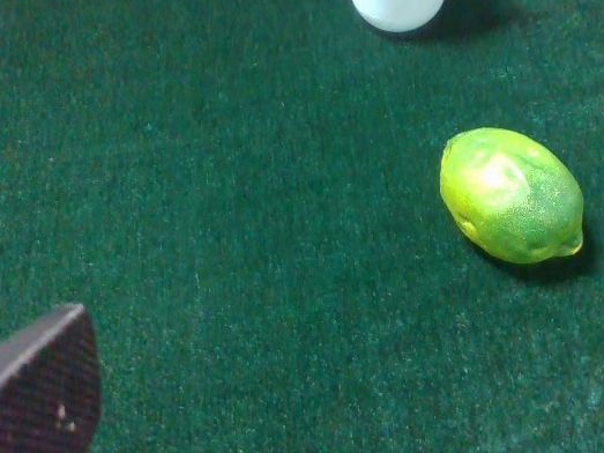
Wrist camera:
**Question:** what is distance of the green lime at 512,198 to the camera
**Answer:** roughly 35 cm

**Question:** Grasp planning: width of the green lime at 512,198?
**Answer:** roughly 7 cm

